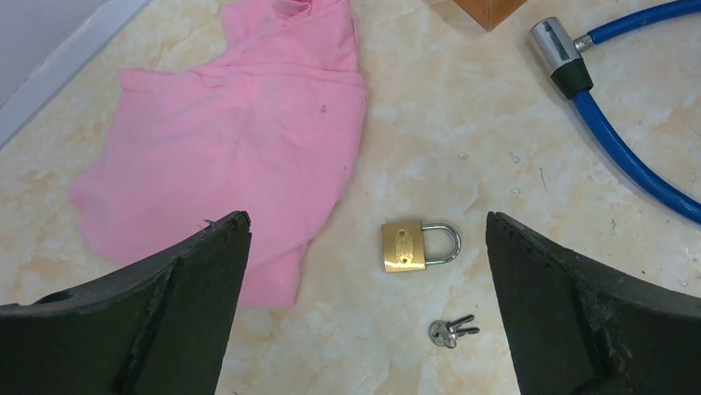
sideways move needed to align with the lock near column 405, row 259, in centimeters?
2.9 right
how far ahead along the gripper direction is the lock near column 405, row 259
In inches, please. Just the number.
2.4
